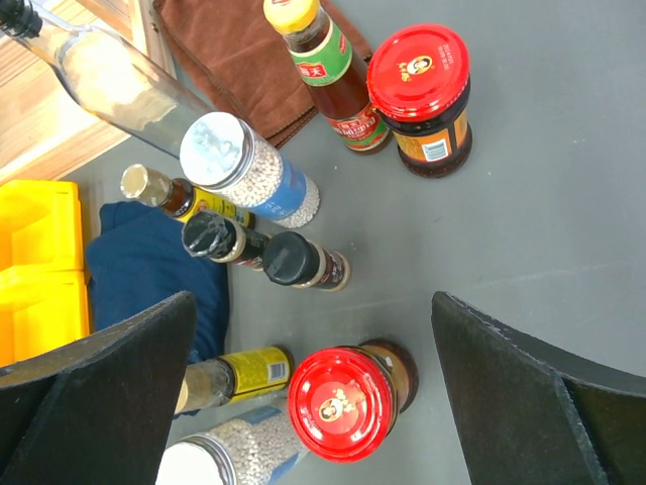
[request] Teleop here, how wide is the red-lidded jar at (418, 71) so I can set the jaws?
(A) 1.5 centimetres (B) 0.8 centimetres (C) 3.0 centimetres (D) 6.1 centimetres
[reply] (D) 6.1 centimetres
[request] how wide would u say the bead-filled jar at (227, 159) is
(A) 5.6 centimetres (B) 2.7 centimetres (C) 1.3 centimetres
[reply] (A) 5.6 centimetres
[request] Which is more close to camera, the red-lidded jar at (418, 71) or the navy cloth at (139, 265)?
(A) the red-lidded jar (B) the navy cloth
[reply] (A) the red-lidded jar
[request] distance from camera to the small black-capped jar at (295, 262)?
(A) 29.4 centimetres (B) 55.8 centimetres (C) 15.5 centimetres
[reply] (A) 29.4 centimetres
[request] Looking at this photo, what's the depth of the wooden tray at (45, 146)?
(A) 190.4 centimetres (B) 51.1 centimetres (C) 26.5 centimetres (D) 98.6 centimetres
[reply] (B) 51.1 centimetres
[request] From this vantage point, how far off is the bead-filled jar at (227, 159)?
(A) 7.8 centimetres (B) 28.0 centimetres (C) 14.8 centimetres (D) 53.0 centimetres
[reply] (B) 28.0 centimetres
